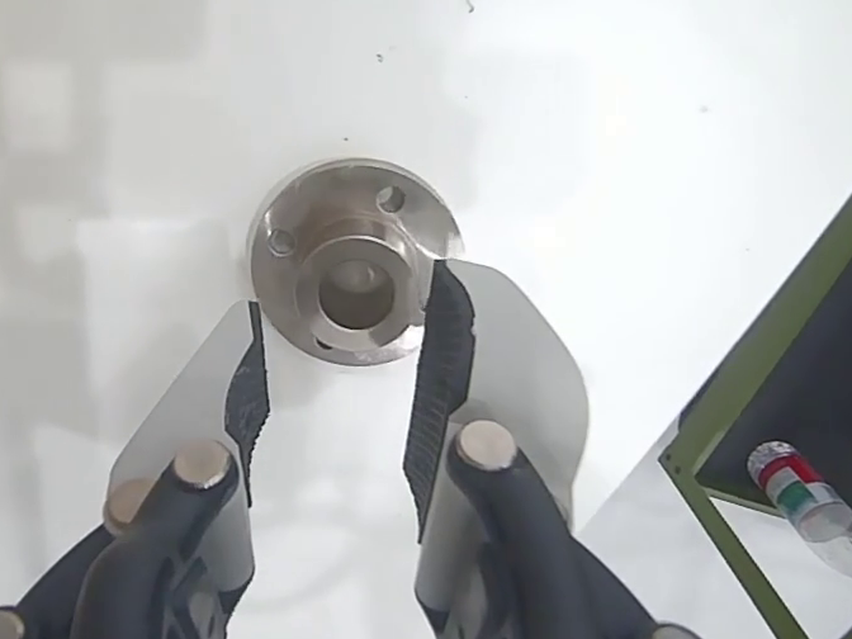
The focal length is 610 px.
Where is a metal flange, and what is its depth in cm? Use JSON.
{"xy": [355, 228], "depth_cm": 14.7}
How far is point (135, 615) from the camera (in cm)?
6.7
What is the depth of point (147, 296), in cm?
17.2
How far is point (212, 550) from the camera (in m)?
0.082
